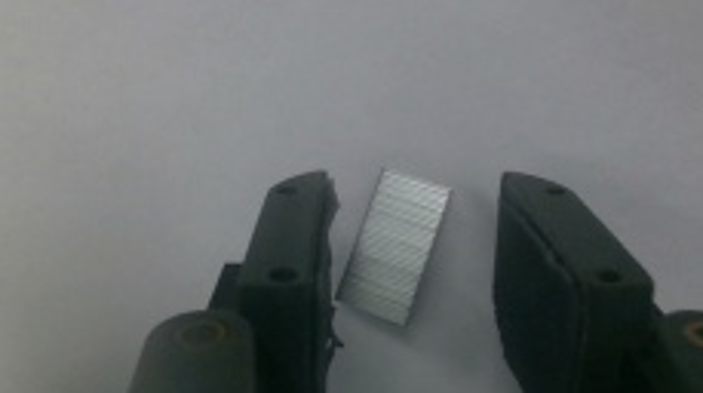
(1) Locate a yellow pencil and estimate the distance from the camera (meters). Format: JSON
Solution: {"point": null, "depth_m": null}
